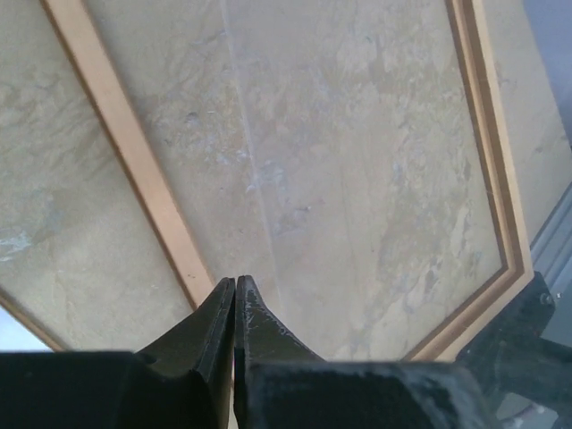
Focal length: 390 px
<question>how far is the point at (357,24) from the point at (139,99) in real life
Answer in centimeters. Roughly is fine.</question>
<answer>Just about 18 cm.</answer>
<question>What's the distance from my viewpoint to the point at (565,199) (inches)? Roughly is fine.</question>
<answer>I'd estimate 19 in.</answer>
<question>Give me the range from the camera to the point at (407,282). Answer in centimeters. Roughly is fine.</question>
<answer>I'd say 35 cm.</answer>
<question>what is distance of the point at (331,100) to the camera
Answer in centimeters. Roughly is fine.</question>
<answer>Its depth is about 29 cm.</answer>
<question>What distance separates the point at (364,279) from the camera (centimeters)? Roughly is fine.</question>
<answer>About 32 cm from the camera.</answer>
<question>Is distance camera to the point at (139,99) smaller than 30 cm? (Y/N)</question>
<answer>Y</answer>
